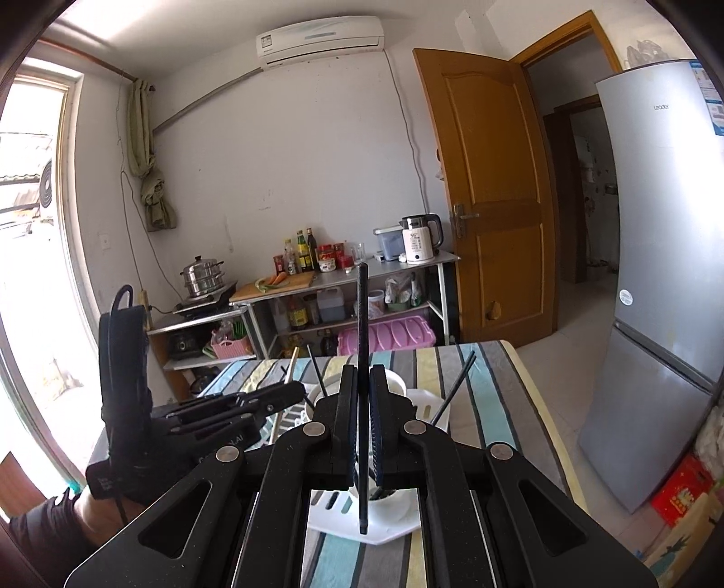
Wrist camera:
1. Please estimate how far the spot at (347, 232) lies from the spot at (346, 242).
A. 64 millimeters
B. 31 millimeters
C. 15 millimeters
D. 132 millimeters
A
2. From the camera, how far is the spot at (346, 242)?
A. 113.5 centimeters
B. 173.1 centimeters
B
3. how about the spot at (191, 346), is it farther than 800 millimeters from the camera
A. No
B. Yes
B
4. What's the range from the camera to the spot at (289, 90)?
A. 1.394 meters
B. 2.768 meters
A
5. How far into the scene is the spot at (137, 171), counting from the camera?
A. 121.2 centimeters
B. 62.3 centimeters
A
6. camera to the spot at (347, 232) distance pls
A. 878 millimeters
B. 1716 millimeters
B
